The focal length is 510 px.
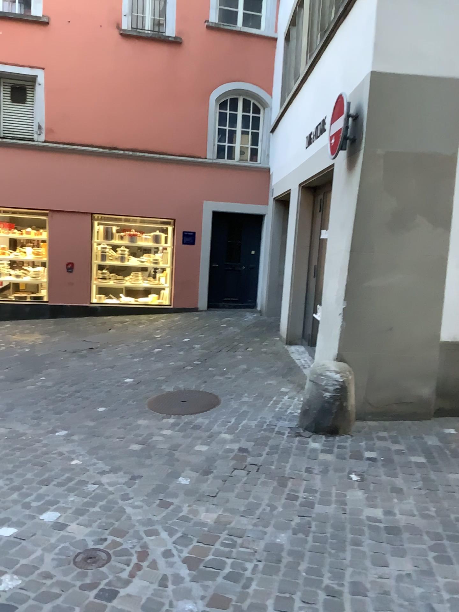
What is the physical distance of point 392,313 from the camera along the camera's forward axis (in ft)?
14.3

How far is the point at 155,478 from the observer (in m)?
3.31

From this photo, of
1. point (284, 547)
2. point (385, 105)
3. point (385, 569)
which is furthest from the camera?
point (385, 105)

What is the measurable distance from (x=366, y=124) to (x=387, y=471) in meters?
2.73

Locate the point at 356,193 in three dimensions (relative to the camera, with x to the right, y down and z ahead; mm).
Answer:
(1069, -885, 4277)

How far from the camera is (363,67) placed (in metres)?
4.27

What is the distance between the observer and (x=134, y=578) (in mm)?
2283

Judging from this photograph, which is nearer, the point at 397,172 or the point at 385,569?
the point at 385,569

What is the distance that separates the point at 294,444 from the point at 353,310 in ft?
4.06

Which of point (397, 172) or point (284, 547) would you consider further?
point (397, 172)

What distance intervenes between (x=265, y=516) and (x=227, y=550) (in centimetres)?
39

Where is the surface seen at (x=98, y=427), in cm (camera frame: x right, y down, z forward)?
(-107, 106, 419)

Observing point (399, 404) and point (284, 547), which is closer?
point (284, 547)

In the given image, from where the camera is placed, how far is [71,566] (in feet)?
7.64

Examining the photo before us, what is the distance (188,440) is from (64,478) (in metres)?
1.03

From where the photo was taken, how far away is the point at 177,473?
3389 millimetres

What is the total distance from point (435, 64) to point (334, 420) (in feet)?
9.85

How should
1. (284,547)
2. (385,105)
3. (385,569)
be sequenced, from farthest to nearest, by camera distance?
(385,105), (284,547), (385,569)

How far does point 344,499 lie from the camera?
3057 mm

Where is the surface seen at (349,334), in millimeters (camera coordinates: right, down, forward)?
(1027, 302, 4352)

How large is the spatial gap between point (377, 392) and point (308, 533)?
77.7 inches

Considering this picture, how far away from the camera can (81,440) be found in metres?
3.92

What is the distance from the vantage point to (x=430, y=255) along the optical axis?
4.31 meters
